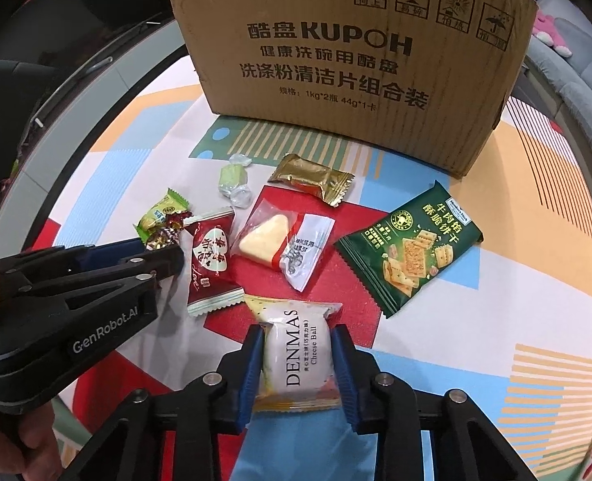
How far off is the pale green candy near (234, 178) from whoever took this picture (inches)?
6.8
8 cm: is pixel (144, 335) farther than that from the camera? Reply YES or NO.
YES.
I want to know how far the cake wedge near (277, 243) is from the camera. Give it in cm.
14.5
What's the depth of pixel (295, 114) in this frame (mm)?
183
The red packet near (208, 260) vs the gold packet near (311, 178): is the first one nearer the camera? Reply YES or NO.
YES.
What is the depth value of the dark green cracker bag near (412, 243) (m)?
0.135
